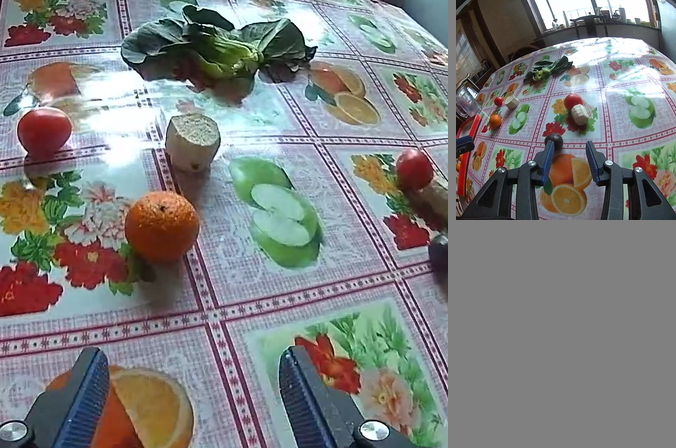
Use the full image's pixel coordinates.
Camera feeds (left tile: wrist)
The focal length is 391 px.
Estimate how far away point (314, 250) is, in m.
0.223
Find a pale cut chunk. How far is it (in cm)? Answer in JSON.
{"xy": [192, 141], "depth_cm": 21.6}
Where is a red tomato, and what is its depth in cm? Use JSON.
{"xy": [45, 130], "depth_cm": 21.6}
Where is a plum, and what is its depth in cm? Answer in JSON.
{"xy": [447, 251], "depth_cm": 21.9}
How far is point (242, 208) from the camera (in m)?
0.232
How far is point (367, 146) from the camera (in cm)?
29.5
